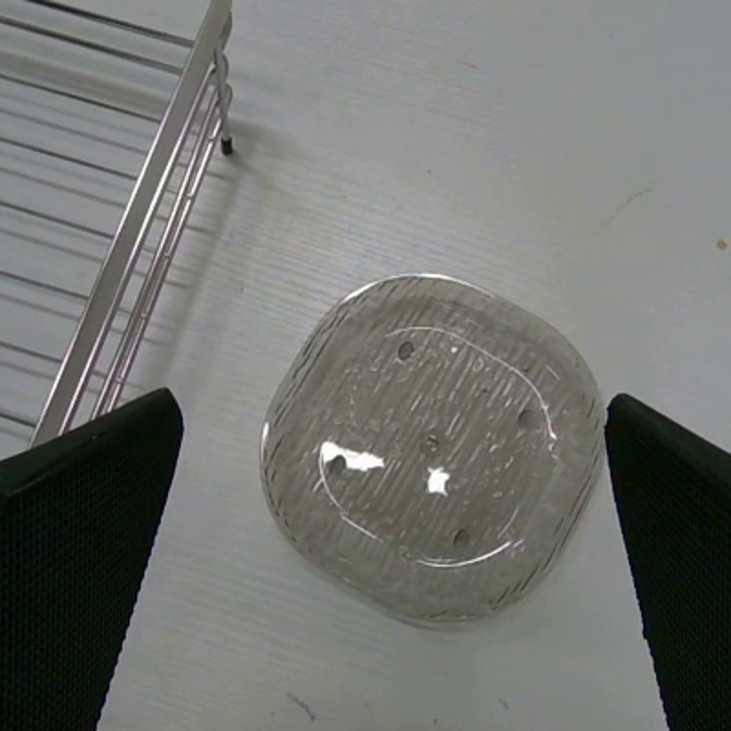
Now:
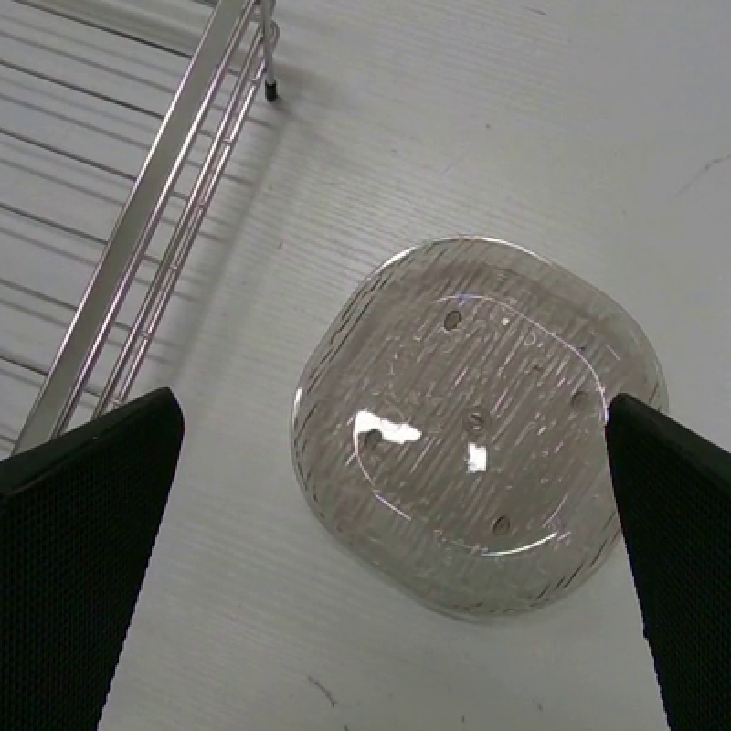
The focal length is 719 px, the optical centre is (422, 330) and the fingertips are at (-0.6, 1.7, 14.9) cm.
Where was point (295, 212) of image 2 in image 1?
[254, 258]
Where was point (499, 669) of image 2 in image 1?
[466, 672]
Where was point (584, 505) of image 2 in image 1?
[535, 514]
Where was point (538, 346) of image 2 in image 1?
[485, 370]
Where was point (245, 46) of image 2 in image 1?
[204, 107]
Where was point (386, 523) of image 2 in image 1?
[354, 543]
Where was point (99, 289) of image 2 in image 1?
[83, 336]
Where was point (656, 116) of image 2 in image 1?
[580, 156]
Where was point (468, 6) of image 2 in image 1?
[406, 62]
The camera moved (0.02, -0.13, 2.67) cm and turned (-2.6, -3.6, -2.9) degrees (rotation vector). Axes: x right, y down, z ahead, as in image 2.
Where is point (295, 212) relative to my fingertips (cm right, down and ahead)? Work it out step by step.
In image 1: (254, 258)
Lens distortion: small
Corrected for the turn = (254, 258) rotated by (2.6, 3.6, 2.9) degrees = (305, 219)
Parallax in x = 305 - 295 = 10 px
Pixels from centre = 305 - 422 = -117 px
Depth = (focal length × move right - pixels from centre × move ahead) / parallax = (719 × 0.02 - (-117) × 2.67) / 10 = (14.38 - (-312.39)) / 10 = 326.77 / 10 = 32.7 cm
Right of the camera = (x - centre x) × depth / focal length = (295 - 422) × 32.7 / 719 = -5.8 cm
Down from the camera = (y - centre y) × depth / focal length = (212 - 330) × 32.7 / 719 = -5.4 cm
From the fingertips = (right, down, depth) - fingertips = (-5.8, -5.4, 32.7) - (-0.6, 1.7, 14.9) = (-5.2, -7.1, 17.8) cm
Is that point where the fingertips would close? no
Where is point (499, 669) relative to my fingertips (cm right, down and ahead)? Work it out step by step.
In image 1: (466, 672)
Lens distortion: small
Corrected for the turn = (466, 672) rotated by (2.6, 3.6, 2.9) degrees = (494, 637)
Parallax in y = 637 - 669 = -32 px
Pixels from centre = 637 - 330 = 307 px
Depth = (focal length × move down - pixels from centre × move ahead) / parallax = (719 × (-0.13) - 307 × 2.67) / (-32) = (-93.47 - 819.69) / (-32) = -913.16 / (-32) = 28.5 cm
Right of the camera = (x - centre x) × depth / focal length = (499 - 422) × 28.5 / 719 = 3.1 cm
Down from the camera = (y - centre y) × depth / focal length = (669 - 330) × 28.5 / 719 = 13.4 cm
From the fingertips = (right, down, depth) - fingertips = (3.1, 13.4, 28.5) - (-0.6, 1.7, 14.9) = (3.7, 11.7, 13.6) cm
Is that point where the fingertips would close? no
